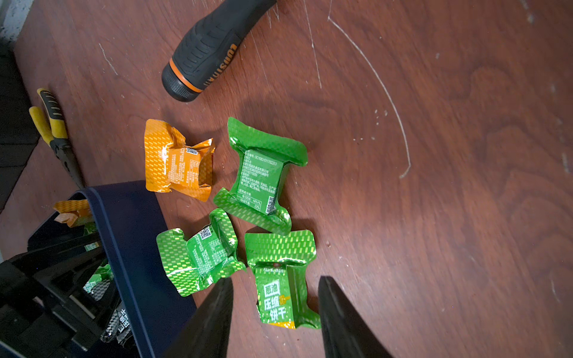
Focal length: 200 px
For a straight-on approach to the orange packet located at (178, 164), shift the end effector 3.8 in left and 0.6 in up.
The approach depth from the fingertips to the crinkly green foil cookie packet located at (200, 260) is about 2.8 in.
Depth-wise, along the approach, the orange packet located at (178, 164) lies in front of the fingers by 4.3 in.
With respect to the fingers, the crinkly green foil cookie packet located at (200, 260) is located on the left.
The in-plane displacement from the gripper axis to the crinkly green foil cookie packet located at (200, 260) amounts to 3.0 in left and 2.4 in down.
